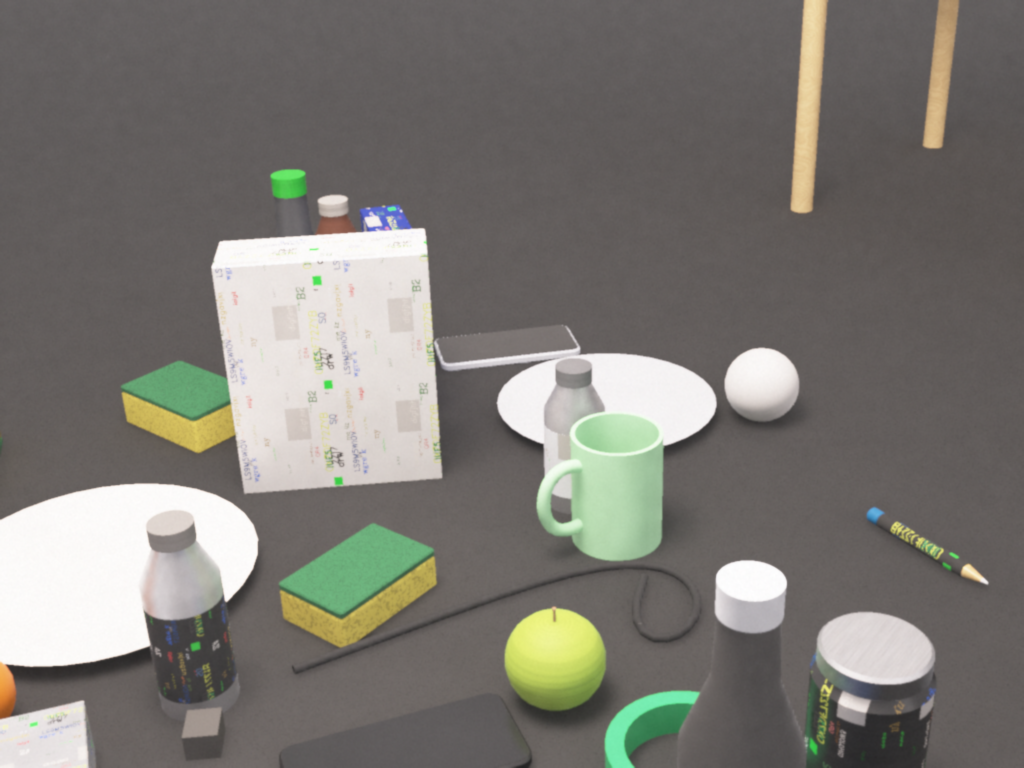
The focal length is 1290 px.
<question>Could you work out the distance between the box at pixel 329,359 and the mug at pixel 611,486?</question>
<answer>Approx. 26.0 cm</answer>
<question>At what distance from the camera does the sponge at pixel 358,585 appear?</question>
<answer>Approx. 91.6 cm</answer>
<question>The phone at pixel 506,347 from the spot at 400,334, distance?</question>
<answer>Approx. 29.7 cm</answer>
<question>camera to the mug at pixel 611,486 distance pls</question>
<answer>Approx. 96.2 cm</answer>
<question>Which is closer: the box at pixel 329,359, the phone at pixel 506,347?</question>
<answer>The box</answer>
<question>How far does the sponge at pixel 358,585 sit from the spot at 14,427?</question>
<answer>Approx. 49.0 cm</answer>
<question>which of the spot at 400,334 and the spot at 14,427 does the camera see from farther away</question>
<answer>The spot at 14,427</answer>
